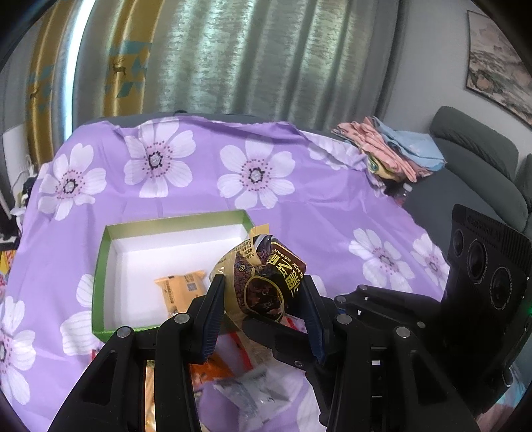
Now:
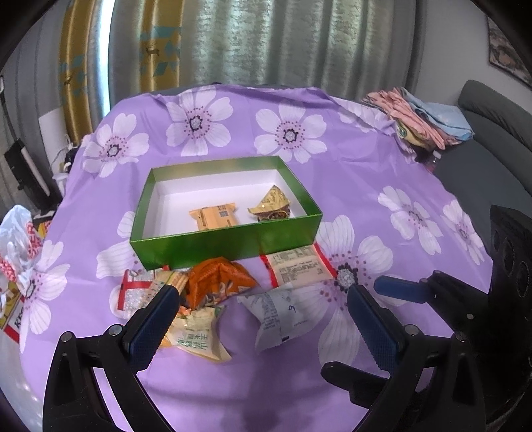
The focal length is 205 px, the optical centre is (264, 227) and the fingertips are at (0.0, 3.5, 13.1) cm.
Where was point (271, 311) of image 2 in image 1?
[251, 404]
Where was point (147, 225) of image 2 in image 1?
[106, 305]
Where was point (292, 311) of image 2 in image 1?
[271, 402]
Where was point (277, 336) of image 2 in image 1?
[259, 421]
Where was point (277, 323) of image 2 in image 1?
[258, 414]
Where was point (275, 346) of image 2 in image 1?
[257, 428]
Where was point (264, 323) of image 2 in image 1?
[246, 413]
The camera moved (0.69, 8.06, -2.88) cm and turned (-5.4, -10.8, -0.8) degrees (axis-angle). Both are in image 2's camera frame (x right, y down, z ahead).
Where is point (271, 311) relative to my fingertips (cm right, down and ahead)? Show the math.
Match in image 1: (251, 404)
Lens distortion: too large to triangulate
Depth by eye ≈ 19.7 cm
Right of the camera ≈ 0.7 cm
Down from the camera ≈ 8.6 cm
Offset = (right, down, depth) − fingertips = (0.7, 8.6, 19.7) − (0.0, 3.5, 13.1) = (0.7, 5.1, 6.6) cm
Is that point where the fingertips would close? no
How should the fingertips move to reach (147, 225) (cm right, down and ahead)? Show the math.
Match in image 1: (106, 305)
Lens distortion: too large to triangulate
Depth by eye ≈ 29.6 cm
Right of the camera ≈ -19.0 cm
Down from the camera ≈ -0.3 cm
Offset = (right, down, depth) − fingertips = (-19.0, -0.3, 29.6) − (0.0, 3.5, 13.1) = (-19.0, -3.8, 16.5) cm
Is that point where the fingertips would close? no
